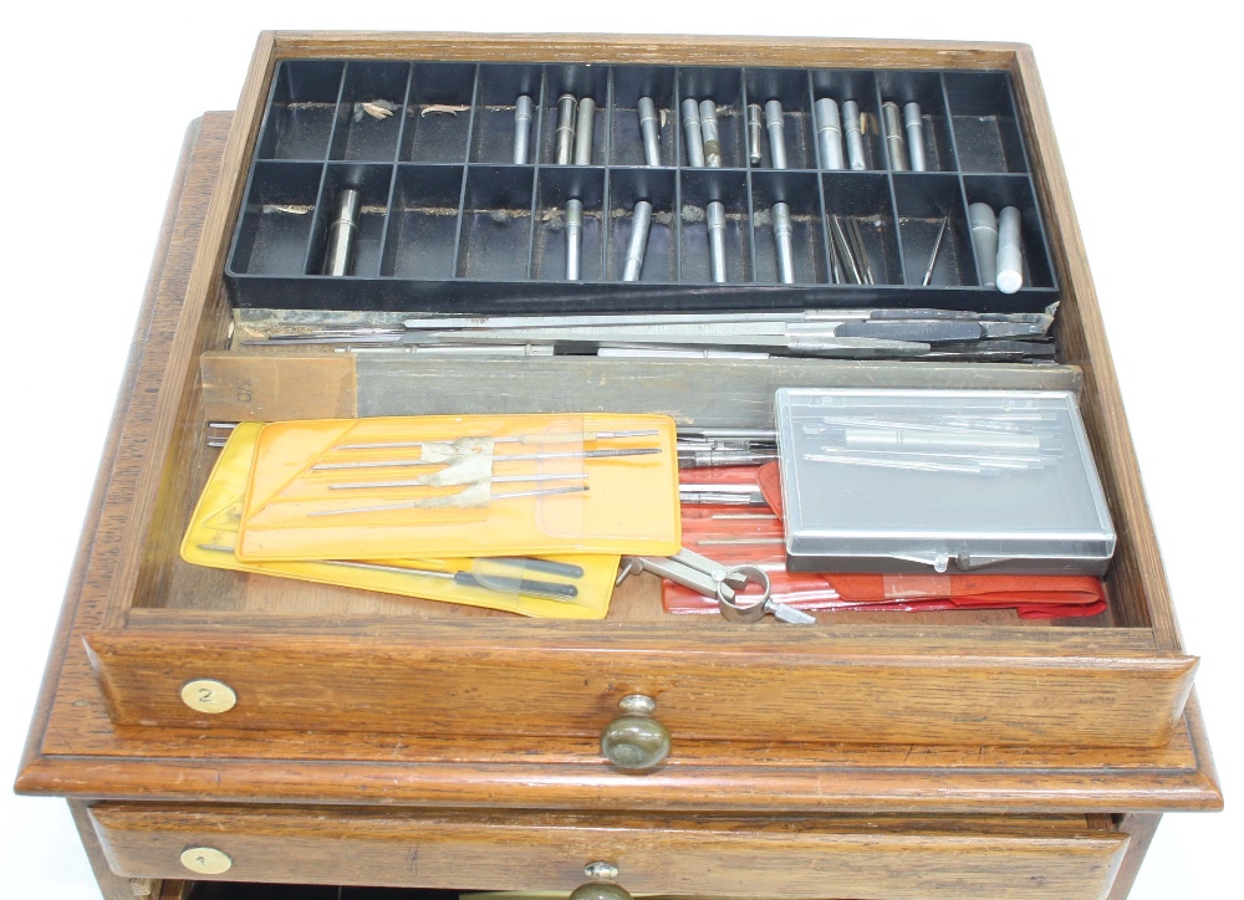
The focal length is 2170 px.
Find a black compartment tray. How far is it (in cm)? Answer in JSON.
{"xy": [518, 209], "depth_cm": 74.0}
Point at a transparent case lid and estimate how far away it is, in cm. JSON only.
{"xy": [941, 477], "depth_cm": 65.3}
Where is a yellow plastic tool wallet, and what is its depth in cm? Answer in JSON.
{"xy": [398, 576], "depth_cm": 63.7}
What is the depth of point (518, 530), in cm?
63.8
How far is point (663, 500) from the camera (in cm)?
64.5
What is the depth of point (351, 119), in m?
0.766
